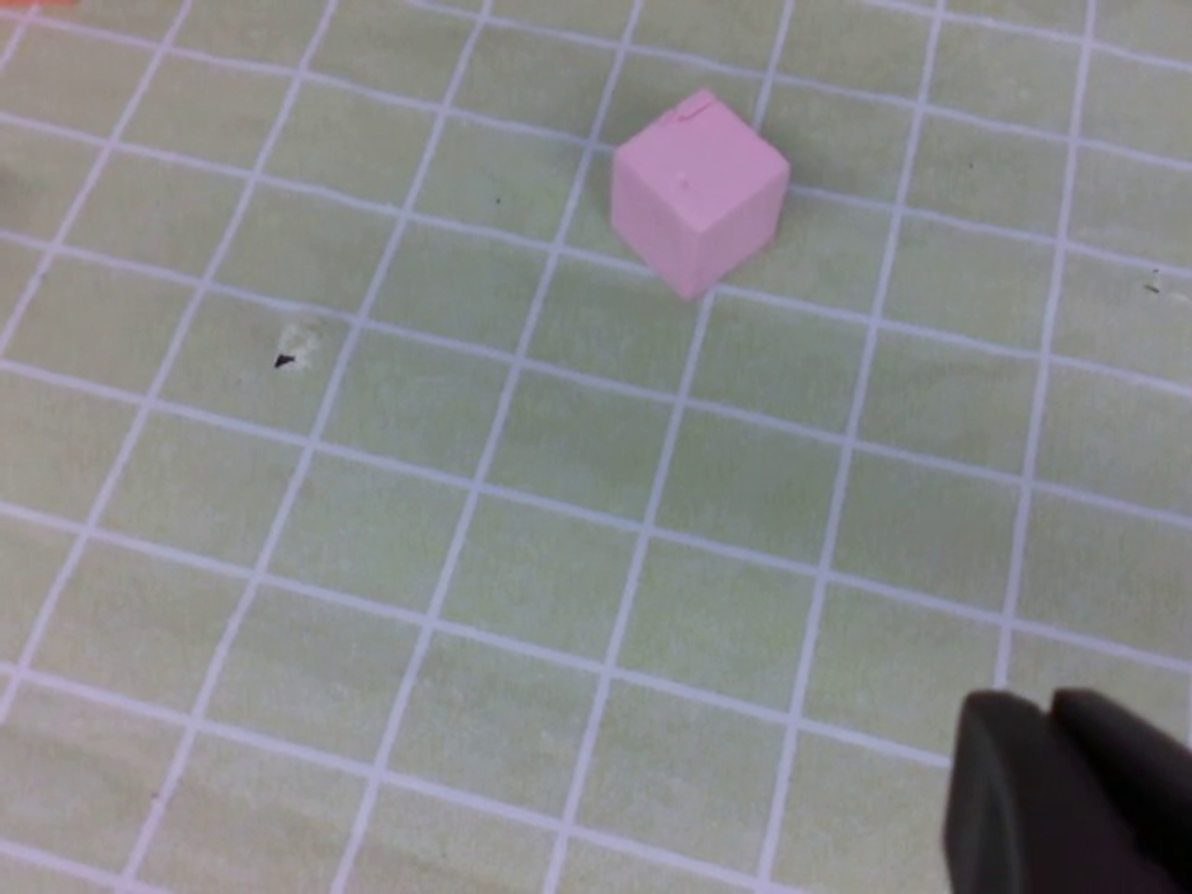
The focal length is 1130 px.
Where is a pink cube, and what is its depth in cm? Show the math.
Pixel: (701, 185)
Opposite edges: (637, 251), (755, 132)
Size in pixels = √((755 - 637)² + (251 - 132)²) = 168 px
Physical size ≈ 4.8 cm
Depth = focal length × physical size / size in pixels = 1130 × 4.8 / 168 = 32.3 cm
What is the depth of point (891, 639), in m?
0.301
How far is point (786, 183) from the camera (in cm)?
32.0
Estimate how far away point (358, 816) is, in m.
0.283
